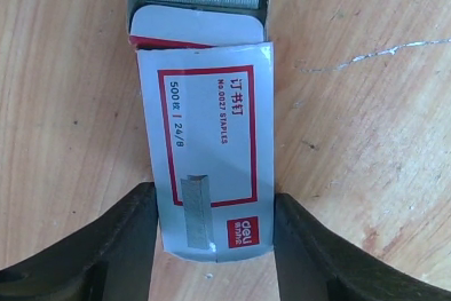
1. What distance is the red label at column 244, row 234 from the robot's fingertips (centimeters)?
1.6 cm
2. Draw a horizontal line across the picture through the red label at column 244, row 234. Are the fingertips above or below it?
above
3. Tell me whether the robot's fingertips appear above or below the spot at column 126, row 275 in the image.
above
